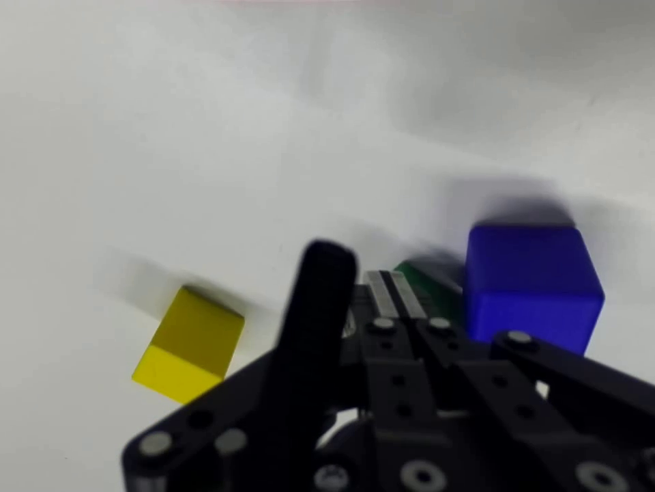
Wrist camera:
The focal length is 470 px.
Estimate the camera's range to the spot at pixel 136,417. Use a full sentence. Relative to the camera, the spot at pixel 136,417 sits at a depth of 449 millimeters.
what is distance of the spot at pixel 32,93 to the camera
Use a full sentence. The scene depth at the spot at pixel 32,93 is 232 millimeters.
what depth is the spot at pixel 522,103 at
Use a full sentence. The estimated depth of the spot at pixel 522,103 from the camera is 203 millimeters.
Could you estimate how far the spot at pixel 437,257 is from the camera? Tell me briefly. The spot at pixel 437,257 sits 262 millimeters from the camera.
